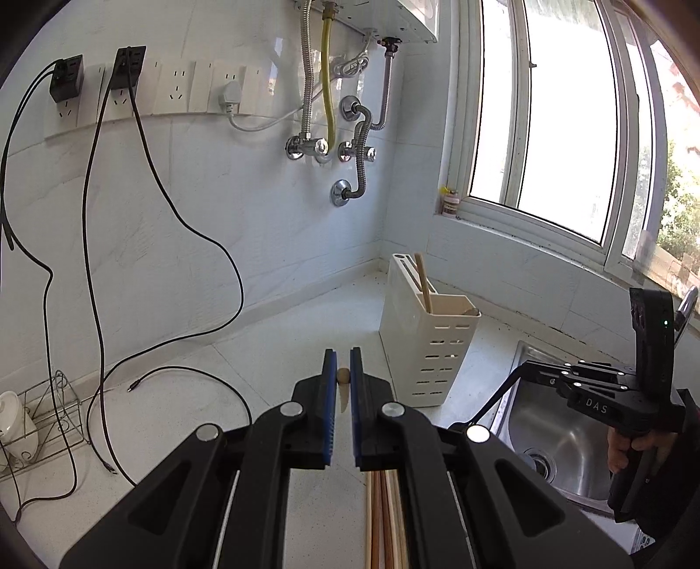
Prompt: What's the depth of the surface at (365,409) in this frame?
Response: 0.080m

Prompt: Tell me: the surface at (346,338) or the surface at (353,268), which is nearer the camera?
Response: the surface at (346,338)

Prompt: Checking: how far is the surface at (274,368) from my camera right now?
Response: 0.431m

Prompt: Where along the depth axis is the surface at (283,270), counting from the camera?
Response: 0.565m

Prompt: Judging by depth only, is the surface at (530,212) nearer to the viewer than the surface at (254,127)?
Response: no

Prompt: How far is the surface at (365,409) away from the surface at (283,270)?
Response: 0.512m

